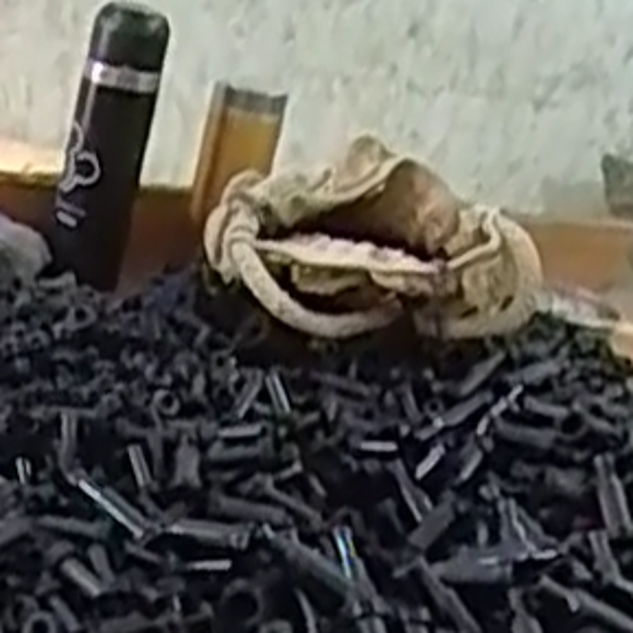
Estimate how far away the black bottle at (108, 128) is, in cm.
120.3
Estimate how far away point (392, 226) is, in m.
1.06
